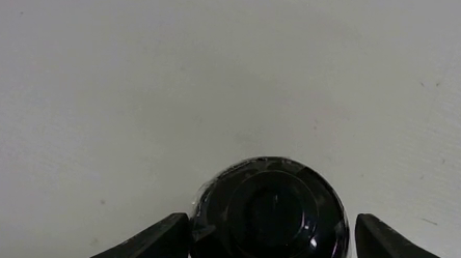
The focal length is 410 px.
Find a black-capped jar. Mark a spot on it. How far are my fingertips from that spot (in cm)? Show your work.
Where the fingertips would meet: pixel (271, 224), depth ≈ 14.9 cm
Black-capped jar: pixel (269, 220), depth ≈ 12.8 cm
Forward = object depth − fingertip depth = 12.8 − 14.9 = -2.1 cm
Right of the fingertips ≈ 0.0 cm
Down from the fingertips ≈ -0.3 cm
Total distance = √(forward² + right² + down²) = √((-2.1)² + 0.0² + (-0.3)²) = 2.1 cm
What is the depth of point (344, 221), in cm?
14.1
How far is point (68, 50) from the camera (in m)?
0.281
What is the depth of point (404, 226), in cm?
25.7
